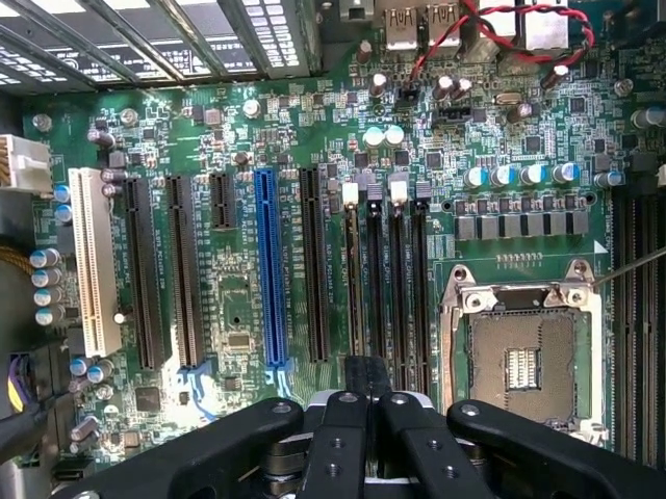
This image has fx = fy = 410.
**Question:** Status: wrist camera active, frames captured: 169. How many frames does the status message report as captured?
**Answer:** 169 frames

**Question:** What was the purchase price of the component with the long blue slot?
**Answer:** The purchase price cannot be determined from the photo.

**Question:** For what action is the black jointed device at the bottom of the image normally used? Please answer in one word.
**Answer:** Gripping

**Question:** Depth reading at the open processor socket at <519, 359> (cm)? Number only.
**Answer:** 19.6

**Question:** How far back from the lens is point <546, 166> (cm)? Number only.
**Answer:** 19.1

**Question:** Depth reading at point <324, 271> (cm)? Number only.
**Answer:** 19.4

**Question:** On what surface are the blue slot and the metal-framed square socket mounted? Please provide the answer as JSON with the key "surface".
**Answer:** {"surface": "green circuit board"}

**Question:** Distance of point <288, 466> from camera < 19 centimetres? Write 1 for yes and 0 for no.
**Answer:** 1

